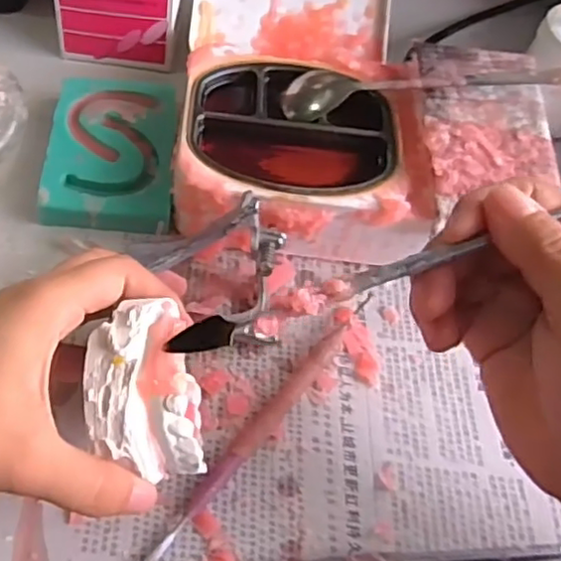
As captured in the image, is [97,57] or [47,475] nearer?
[47,475]

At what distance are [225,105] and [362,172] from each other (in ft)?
0.279

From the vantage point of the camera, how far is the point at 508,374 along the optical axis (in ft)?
0.891

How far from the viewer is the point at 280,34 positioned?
400 mm

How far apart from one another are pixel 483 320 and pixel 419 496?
9.5 cm

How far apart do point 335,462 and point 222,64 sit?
22.2 centimetres

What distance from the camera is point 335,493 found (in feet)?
1.017

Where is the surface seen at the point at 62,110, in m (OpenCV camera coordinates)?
(-0.134, -0.105, 0.359)

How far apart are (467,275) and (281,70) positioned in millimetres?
174

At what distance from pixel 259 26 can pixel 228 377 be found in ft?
0.748

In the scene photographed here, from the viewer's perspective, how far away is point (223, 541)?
11.37 inches

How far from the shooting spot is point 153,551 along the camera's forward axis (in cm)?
28.0

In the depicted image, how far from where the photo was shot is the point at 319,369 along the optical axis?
328 millimetres

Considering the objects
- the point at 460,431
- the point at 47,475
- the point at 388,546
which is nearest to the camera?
the point at 47,475

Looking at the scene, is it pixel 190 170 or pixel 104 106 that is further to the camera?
pixel 104 106

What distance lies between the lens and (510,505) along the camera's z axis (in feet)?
1.071

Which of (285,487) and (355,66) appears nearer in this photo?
(285,487)

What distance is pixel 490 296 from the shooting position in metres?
0.271

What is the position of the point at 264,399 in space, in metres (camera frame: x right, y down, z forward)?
(-0.011, 0.057, 0.323)

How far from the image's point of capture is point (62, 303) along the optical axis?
0.743 feet

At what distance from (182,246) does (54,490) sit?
11.7 centimetres

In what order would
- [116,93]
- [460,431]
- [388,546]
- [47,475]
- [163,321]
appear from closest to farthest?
[47,475] < [163,321] < [388,546] < [460,431] < [116,93]

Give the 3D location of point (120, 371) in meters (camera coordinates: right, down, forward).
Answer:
(-0.060, 0.033, 0.231)
